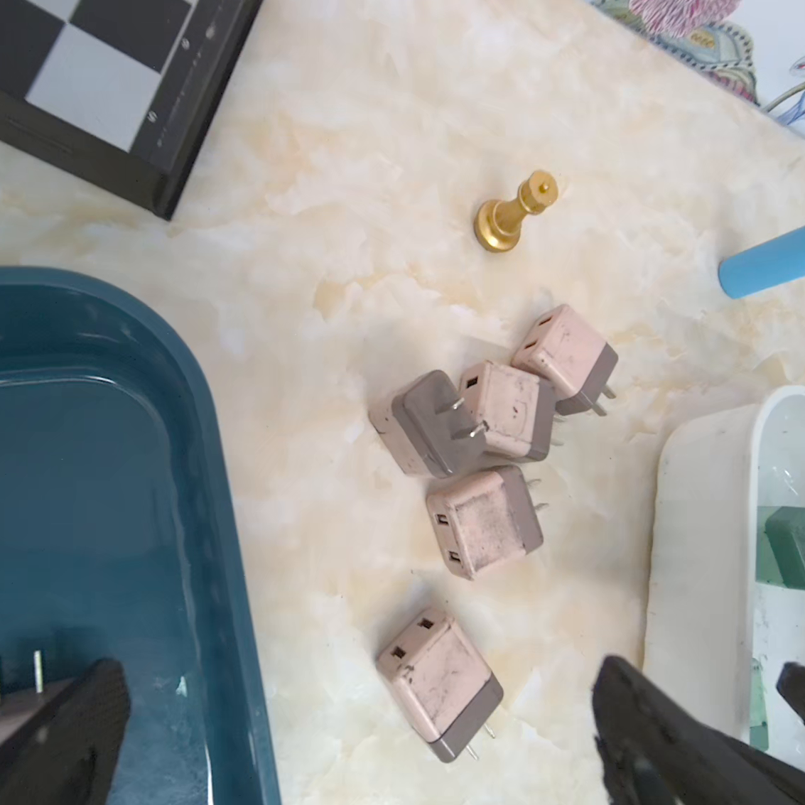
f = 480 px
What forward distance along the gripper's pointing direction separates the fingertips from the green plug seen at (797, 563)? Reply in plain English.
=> Around 5.5 in to go.
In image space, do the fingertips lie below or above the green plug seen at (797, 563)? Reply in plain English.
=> The fingertips appear below the green plug seen at (797, 563) in the image.
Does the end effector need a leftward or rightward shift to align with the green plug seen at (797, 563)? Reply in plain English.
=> That's right.
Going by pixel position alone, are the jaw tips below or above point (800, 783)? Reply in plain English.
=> The jaw tips appear above point (800, 783) in the picture.
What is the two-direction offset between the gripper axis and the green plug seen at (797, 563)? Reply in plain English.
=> Move the gripper 9.5 in right and 4.0 in down.
